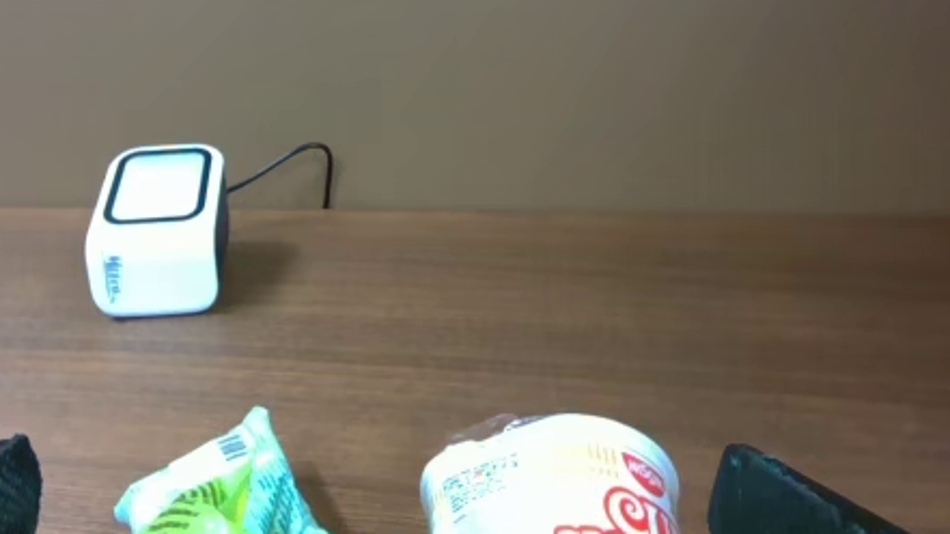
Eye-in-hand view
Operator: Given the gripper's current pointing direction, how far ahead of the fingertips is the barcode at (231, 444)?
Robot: Only counting the approach direction, the barcode at (231, 444) is forward of the fingertip plane by 16.8 centimeters.
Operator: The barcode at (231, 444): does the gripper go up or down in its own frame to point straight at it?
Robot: To aim directly at the barcode at (231, 444), the end effector must shift, in its own frame, down.
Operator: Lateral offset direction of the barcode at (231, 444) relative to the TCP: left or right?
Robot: The barcode at (231, 444) lies to the gripper's left.
